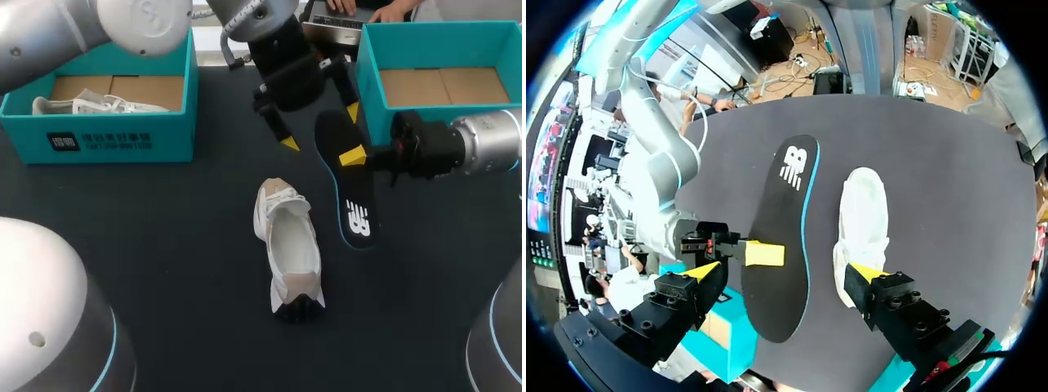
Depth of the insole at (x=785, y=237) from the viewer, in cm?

18.1

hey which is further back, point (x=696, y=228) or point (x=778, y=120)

point (x=778, y=120)

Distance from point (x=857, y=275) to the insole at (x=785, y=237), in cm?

10.4

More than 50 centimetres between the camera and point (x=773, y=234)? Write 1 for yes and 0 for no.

0

